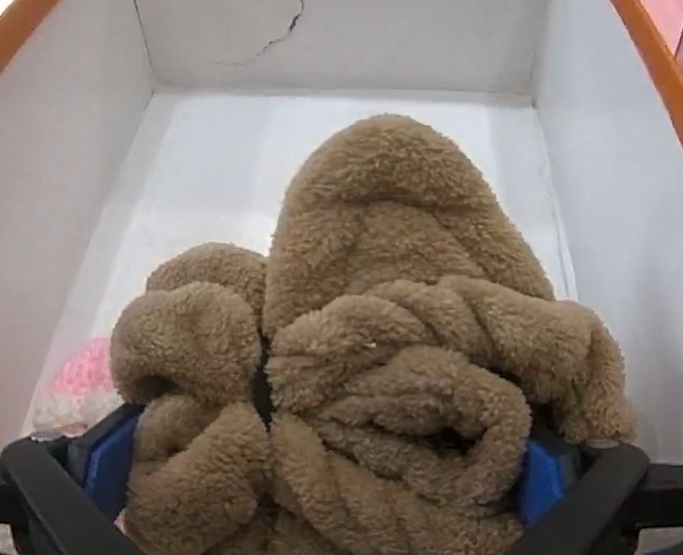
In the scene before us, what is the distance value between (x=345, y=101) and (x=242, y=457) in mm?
234

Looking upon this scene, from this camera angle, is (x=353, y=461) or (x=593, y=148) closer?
(x=353, y=461)

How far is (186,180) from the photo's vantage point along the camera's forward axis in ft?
0.927

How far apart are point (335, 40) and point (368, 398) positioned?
0.741ft

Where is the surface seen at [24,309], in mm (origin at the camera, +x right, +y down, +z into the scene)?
(-114, 12, 204)

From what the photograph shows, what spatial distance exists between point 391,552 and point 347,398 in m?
0.030

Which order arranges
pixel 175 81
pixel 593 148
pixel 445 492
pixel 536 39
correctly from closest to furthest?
pixel 445 492 < pixel 593 148 < pixel 536 39 < pixel 175 81

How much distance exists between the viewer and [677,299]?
141mm

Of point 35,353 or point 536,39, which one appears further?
point 536,39

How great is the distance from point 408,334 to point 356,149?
0.036 m

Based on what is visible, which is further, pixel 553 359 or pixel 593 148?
pixel 593 148

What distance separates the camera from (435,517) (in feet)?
0.344

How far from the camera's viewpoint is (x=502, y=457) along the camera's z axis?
0.101 metres

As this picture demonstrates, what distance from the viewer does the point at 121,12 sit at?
26.2 centimetres

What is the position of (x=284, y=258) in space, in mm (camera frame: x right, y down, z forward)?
(-11, -4, 116)

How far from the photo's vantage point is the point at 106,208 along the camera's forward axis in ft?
0.900

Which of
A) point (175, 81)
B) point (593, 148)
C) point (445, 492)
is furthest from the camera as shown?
point (175, 81)

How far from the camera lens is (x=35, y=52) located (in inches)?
7.77

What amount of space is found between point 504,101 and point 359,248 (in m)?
0.219

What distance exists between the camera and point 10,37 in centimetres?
18.1

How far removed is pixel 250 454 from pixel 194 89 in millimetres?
256

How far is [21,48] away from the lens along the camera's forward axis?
0.187 m

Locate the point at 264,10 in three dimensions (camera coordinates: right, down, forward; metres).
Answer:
(-0.036, -0.126, 0.274)
